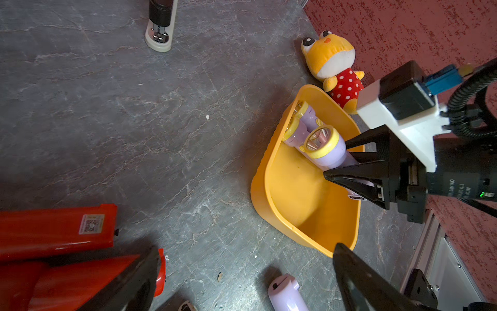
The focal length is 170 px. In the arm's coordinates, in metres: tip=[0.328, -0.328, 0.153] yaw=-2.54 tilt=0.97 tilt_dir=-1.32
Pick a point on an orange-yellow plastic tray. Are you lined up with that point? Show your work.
Orange-yellow plastic tray: pixel (306, 205)
Spot straight below the gripper: (195, 244)
Offset right in the picture: about 0.182 m
Offset up in the picture: about 0.053 m
Picture right, in the arm's axes = (cos(yaw), sin(yaw)) = (cos(-2.54), sin(-2.54)) = (-0.824, -0.566)
Picture up, in the arm's axes = (-sin(yaw), cos(yaw)) = (0.566, -0.824)
Move = offset right * picture right + offset up * picture up = 0.182 * (-0.824, -0.566) + 0.053 * (0.566, -0.824) = (-0.120, -0.147) m
Target = tip + move = (0.328, -0.328) + (-0.120, -0.147) = (0.208, -0.475) m
Length of the move = sqrt((-0.120)^2 + (-0.147)^2) = 0.190 m
Lined up (within 0.02 m)? 0.190 >= 0.02, so no
